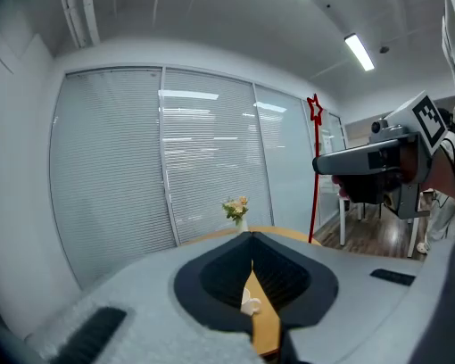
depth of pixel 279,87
5.4 feet
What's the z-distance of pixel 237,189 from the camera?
4.6 feet
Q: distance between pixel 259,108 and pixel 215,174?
3.3 feet
